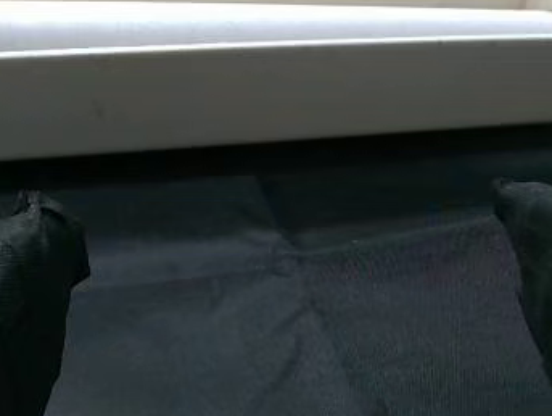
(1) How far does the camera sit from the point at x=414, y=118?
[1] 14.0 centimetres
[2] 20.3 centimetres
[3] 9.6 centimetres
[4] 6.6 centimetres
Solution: [2] 20.3 centimetres
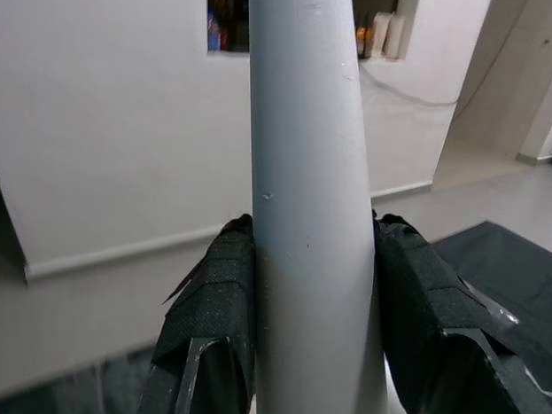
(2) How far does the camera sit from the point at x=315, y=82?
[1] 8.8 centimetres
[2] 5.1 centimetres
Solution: [1] 8.8 centimetres
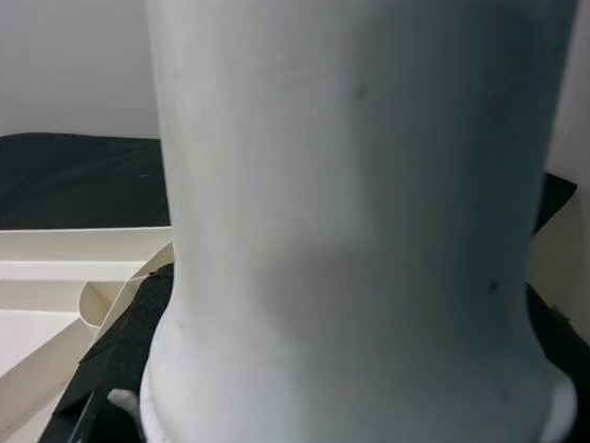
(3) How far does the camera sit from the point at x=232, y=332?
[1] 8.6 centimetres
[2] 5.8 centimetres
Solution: [2] 5.8 centimetres
